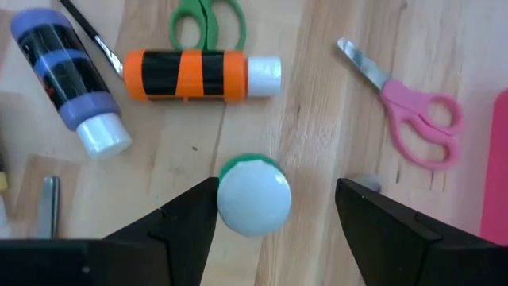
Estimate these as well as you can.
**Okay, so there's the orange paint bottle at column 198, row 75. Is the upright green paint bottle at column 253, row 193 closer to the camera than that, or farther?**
Closer

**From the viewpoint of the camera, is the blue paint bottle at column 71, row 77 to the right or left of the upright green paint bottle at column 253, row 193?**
Left

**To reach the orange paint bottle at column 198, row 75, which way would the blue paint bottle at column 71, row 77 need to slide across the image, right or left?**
Right

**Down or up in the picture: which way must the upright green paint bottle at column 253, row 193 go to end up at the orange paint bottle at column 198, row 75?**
Up

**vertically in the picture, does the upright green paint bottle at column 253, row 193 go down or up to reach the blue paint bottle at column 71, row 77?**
Up

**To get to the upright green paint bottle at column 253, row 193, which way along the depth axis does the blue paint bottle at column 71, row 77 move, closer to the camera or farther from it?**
Closer

